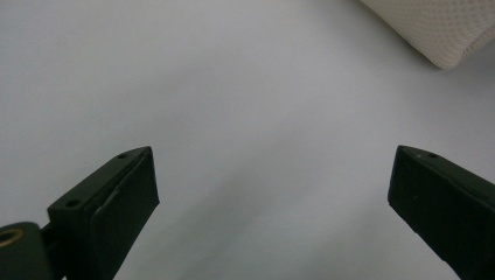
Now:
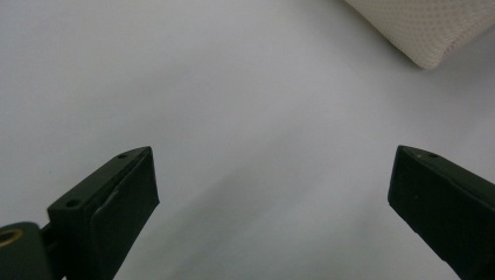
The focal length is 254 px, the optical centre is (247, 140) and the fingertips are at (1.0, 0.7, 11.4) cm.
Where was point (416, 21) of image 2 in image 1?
[434, 23]
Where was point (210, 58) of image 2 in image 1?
[221, 60]
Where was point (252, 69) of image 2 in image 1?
[263, 69]
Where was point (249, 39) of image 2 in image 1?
[260, 40]
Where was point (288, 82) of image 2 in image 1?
[300, 82]
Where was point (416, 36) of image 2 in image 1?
[434, 37]
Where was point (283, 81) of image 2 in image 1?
[294, 80]
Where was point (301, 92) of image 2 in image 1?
[313, 92]
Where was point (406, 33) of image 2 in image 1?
[425, 33]
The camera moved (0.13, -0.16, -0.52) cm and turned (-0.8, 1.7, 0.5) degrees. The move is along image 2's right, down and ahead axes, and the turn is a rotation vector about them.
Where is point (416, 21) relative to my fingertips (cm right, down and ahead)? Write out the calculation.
Match in image 1: (434, 23)
Lens distortion: small
Corrected for the turn = (434, 23) rotated by (0.8, -1.7, -0.5) degrees = (423, 20)
Parallax in x = 423 - 416 = 7 px, too small to triangulate
Depth by eye: about 17.4 cm
Right of the camera = (x - centre x) * depth / focal length = (416 - 247) * 17.4 / 254 = 11.6 cm
Down from the camera = (y - centre y) * depth / focal length = (21 - 140) * 17.4 / 254 = -8.2 cm
From the fingertips = (right, down, depth) - fingertips = (11.6, -8.2, 17.4) - (1.0, 0.7, 11.4) = (10.6, -8.9, 6.0) cm
Between the fingers? no
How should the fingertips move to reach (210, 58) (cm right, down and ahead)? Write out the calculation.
Match in image 1: (221, 60)
Lens distortion: small
Corrected for the turn = (221, 60) rotated by (0.8, -1.7, -0.5) degrees = (213, 56)
Parallax in x = 213 - 210 = 3 px, too small to triangulate
Depth by eye: about 18.6 cm
Right of the camera = (x - centre x) * depth / focal length = (210 - 247) * 18.6 / 254 = -2.7 cm
Down from the camera = (y - centre y) * depth / focal length = (58 - 140) * 18.6 / 254 = -6.0 cm
From the fingertips = (right, down, depth) - fingertips = (-2.7, -6.0, 18.6) - (1.0, 0.7, 11.4) = (-3.7, -6.7, 7.2) cm
Between the fingers? no
